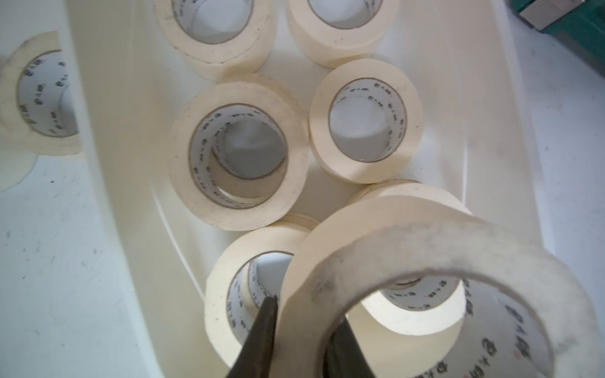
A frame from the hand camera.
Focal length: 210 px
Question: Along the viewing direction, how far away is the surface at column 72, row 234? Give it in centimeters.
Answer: The surface at column 72, row 234 appears at a camera distance of 23.6 centimeters.

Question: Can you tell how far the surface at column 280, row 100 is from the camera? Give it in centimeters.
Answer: The estimated depth of the surface at column 280, row 100 from the camera is 17.0 centimeters.

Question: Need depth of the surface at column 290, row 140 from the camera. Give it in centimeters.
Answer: From where the picture was taken, the surface at column 290, row 140 is about 17.0 centimeters away.

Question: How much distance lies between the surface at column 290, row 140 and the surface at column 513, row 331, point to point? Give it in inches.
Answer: Measured in 3D, the distance from the surface at column 290, row 140 to the surface at column 513, row 331 is 6.1 inches.

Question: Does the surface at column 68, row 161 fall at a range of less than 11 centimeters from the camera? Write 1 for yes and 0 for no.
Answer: 0

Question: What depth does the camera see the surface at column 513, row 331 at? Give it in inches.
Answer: From where the picture was taken, the surface at column 513, row 331 is about 3.2 inches away.

